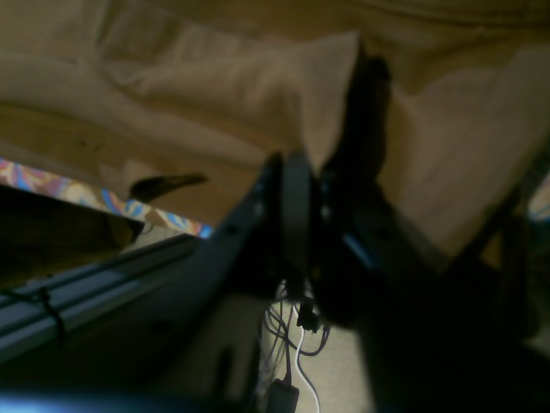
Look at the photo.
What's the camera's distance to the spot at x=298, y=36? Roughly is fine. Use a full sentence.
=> The distance between the lens and the spot at x=298, y=36 is 13 cm.
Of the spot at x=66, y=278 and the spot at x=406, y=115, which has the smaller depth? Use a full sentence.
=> Measured from the camera, the closer of the spot at x=66, y=278 and the spot at x=406, y=115 is the spot at x=406, y=115.
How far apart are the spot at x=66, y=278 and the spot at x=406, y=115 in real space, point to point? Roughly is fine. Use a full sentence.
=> The Euclidean distance from the spot at x=66, y=278 to the spot at x=406, y=115 measures 30 cm.
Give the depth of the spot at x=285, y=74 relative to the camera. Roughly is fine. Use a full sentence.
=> From where the picture was taken, the spot at x=285, y=74 is about 13 cm away.
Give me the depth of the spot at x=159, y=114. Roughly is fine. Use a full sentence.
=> The camera is separated from the spot at x=159, y=114 by 16 cm.
